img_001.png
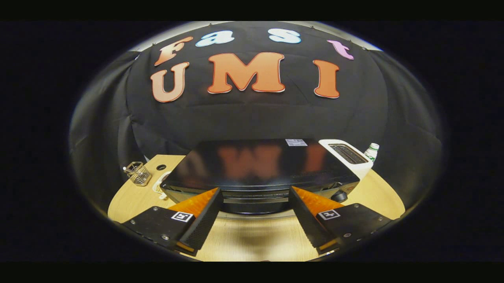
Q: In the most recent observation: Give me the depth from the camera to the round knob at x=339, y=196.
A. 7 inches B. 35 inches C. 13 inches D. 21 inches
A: A
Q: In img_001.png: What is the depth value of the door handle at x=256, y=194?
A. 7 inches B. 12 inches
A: A
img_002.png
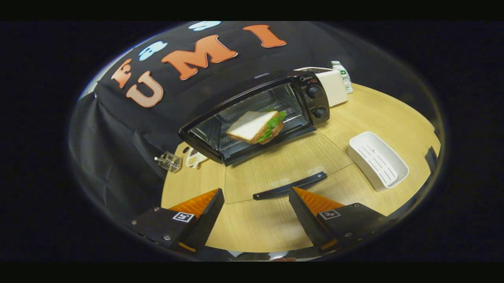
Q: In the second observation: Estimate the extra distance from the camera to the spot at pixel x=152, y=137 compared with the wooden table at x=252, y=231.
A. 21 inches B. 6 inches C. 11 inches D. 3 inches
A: A
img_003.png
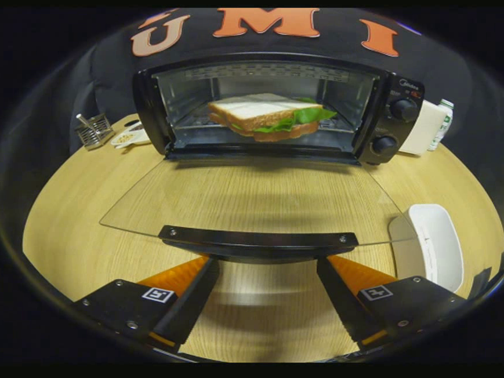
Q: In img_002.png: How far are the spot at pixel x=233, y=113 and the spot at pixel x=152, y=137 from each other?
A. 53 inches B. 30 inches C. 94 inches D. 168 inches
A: B
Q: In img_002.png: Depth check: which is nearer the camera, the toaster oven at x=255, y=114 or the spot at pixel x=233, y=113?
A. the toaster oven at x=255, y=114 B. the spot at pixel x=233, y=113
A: A
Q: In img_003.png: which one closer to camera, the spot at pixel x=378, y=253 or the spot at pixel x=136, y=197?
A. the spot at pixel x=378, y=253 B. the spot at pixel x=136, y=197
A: A
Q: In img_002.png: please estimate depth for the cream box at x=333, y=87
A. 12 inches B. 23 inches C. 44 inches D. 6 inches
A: A
